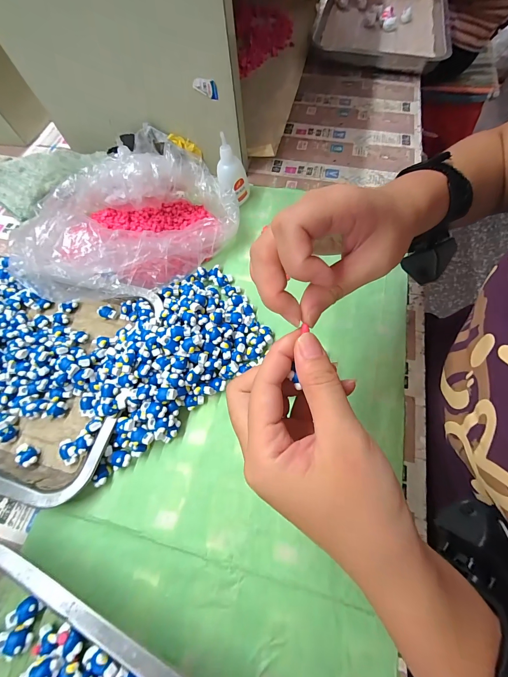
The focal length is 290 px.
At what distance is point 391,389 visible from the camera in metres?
0.288

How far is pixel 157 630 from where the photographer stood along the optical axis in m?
0.250

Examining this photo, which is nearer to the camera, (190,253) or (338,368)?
(338,368)

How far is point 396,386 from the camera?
288mm

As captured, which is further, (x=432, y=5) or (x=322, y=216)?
(x=432, y=5)

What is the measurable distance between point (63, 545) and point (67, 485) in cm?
4.7

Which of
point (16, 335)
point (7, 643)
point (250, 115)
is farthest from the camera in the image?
point (250, 115)

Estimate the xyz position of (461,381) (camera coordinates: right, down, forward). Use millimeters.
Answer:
(155, 29, 212)

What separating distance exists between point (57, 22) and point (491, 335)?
0.551m

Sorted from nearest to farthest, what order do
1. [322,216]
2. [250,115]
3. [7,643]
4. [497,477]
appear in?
[322,216]
[497,477]
[7,643]
[250,115]

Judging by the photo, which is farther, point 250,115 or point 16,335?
point 250,115

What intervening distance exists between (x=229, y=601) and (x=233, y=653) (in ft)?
0.097

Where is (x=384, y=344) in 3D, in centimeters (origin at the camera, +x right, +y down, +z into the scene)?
(14.1, 0.3, 30.3)

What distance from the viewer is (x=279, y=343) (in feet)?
0.551

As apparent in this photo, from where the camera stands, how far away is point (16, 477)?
28.2cm

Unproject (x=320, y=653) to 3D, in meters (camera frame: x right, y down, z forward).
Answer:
(0.049, 0.220, 0.233)

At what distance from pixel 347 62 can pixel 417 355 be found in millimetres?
533

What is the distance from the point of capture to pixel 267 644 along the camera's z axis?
240mm

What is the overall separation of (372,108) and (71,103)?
0.470m

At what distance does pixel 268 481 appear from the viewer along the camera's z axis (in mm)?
147

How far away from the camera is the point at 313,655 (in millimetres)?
234

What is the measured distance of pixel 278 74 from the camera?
470 millimetres

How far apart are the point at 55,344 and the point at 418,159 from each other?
1.745 ft
